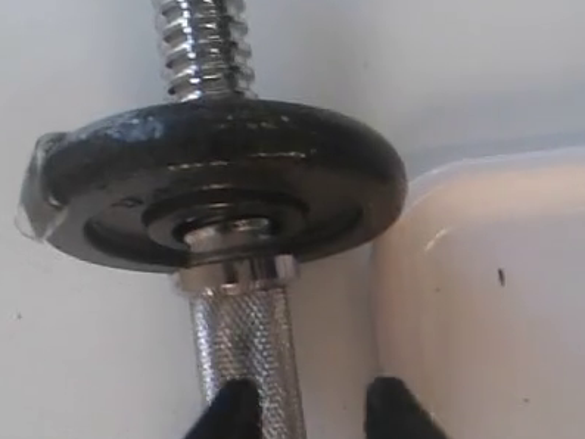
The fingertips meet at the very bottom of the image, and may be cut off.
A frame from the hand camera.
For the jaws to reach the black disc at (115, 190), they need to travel 0.04 m left, 0.03 m up and 0.04 m forward.
